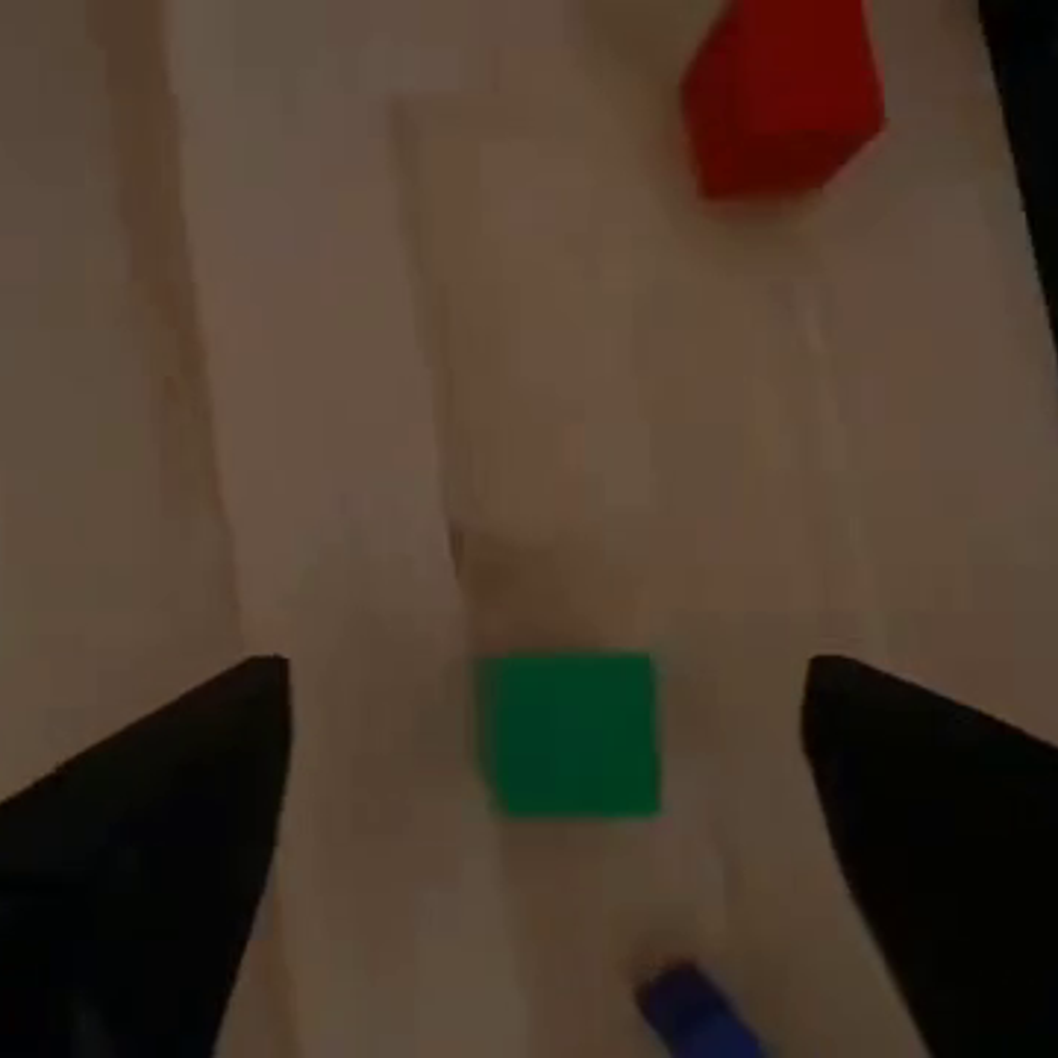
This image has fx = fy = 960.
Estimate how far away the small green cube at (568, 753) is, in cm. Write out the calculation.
Physical size: about 3.0 cm
Opposite edges: (568, 653), (568, 818)
Size in pixels = 818 - 653 = 165 px
Depth = focal length * physical size / size in pixels = 960 * 3.0 / 165 = 17.5 cm
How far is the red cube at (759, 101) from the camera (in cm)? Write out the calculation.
Physical size: about 4.4 cm
Opposite edges: (680, 101), (883, 101)
Size in pixels = 883 - 680 = 203 px
Depth = focal length * physical size / size in pixels = 960 * 4.4 / 203 = 20.8 cm
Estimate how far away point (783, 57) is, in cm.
19.1
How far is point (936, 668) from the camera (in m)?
0.212
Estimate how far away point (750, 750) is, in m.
0.206
